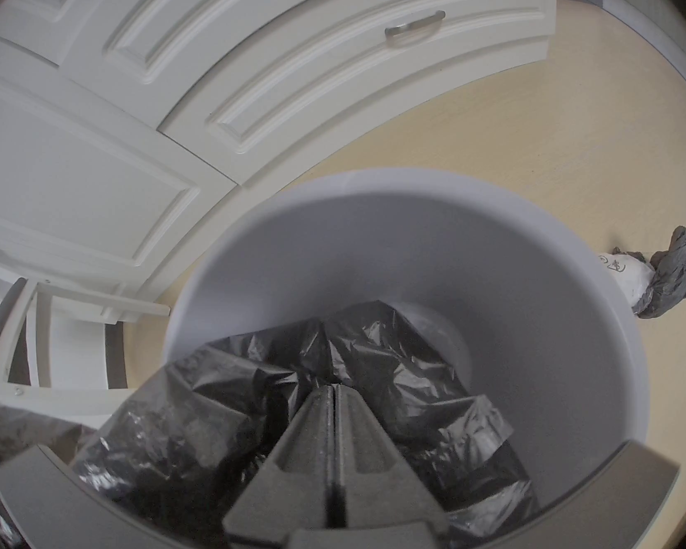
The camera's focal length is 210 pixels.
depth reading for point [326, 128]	0.342 m.
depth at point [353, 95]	0.294 m.
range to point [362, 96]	0.300 m.
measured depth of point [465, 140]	0.305 m.
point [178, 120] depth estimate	0.213 m.
